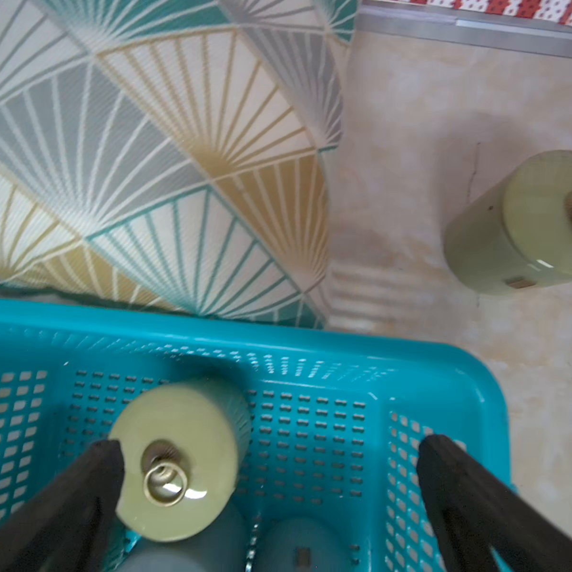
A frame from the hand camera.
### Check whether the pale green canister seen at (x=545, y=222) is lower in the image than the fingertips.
Nope

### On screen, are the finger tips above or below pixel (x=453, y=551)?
Above

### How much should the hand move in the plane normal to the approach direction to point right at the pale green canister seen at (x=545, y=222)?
174 mm right; 29 mm up

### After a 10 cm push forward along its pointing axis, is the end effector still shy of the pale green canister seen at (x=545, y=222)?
Yep

